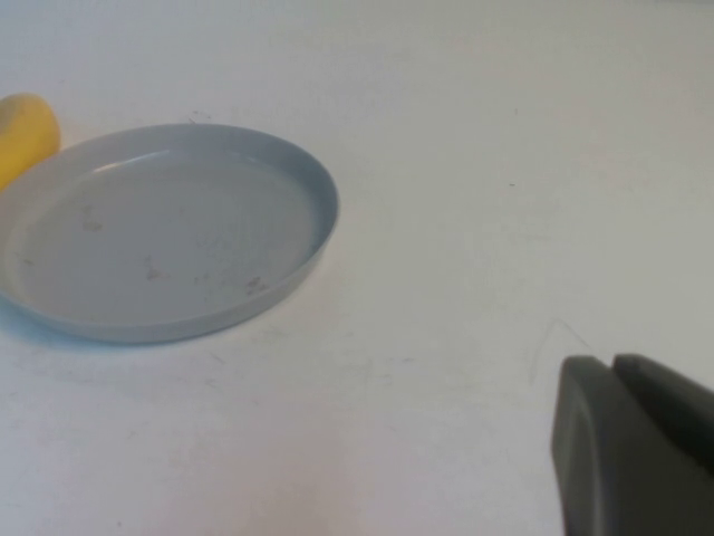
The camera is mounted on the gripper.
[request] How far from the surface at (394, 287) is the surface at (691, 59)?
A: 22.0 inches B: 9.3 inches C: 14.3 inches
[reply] C
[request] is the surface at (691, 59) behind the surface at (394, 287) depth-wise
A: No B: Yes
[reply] B
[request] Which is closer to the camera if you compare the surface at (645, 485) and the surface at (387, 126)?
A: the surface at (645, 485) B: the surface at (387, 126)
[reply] A
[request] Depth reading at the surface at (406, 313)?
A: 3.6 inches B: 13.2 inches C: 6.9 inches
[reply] B
